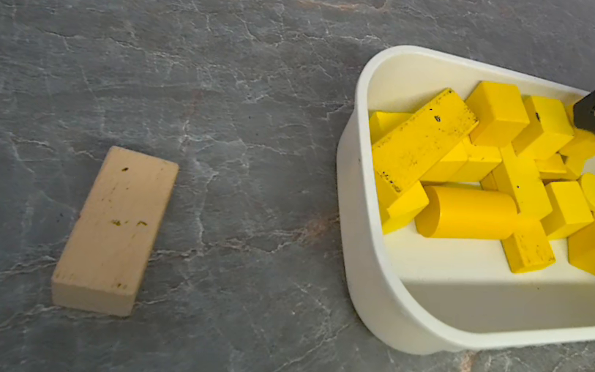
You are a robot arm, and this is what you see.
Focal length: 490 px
1. What's the 3D distance the white tub at [364, 269] to the surface at [227, 192], in centimetres? No need to be exact.
9cm
2. Compared with the surface at [200, 140], is the white tub at [364, 269] farther from the camera? Yes or no?
no
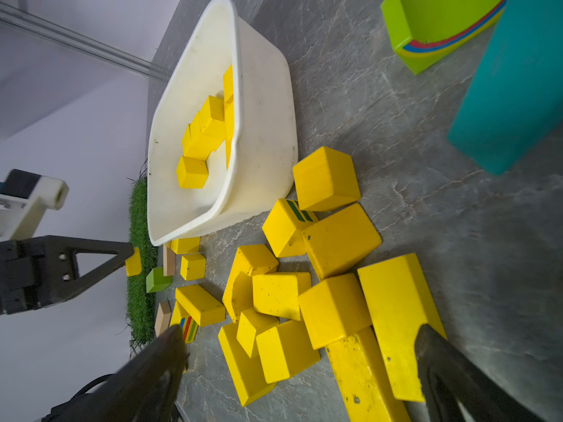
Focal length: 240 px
3. What's the 3D distance the teal block at [535, 84] to the surface at [126, 58], in centimetres? No need to be exact.
90cm
4. Compared with the surface at [260, 104], is the teal block at [535, 84] farther from the camera? Yes or no?
no
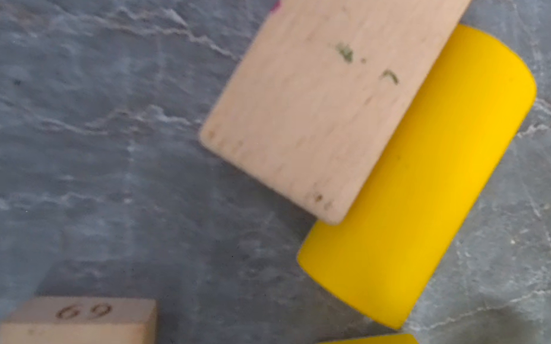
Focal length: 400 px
5. What's the 3D distance the surface at [250, 60] to the surface at [509, 0], in centimetres? No need to be exact.
8cm
6. Compared with the surface at [434, 134], is the surface at [509, 0] farther from the camera? Yes or no?
yes
